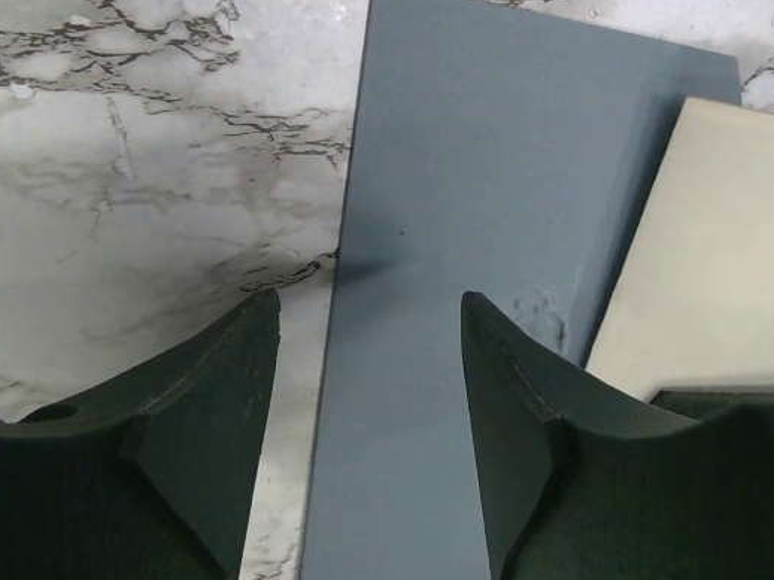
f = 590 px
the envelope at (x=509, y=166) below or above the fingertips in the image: above
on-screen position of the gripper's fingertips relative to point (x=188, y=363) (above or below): above
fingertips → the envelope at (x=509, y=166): 6.1 cm
